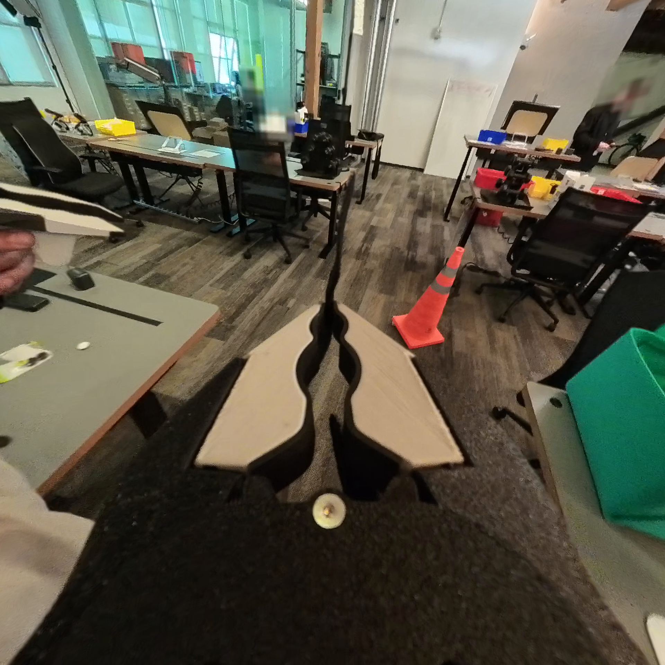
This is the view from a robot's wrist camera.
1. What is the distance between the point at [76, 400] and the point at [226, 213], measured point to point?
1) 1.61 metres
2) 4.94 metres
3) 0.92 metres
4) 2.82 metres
4
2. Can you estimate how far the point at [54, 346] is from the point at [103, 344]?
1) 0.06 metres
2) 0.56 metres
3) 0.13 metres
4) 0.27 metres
3
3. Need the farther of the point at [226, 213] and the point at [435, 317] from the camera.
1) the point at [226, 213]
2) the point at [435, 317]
1
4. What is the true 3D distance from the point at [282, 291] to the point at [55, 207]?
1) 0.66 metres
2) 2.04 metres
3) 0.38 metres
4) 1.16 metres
2
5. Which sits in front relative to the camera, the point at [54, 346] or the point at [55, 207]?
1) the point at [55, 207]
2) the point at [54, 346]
1
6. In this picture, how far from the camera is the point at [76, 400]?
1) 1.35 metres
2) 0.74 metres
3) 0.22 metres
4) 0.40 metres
2
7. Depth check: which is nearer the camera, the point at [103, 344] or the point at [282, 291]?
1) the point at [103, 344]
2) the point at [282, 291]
1
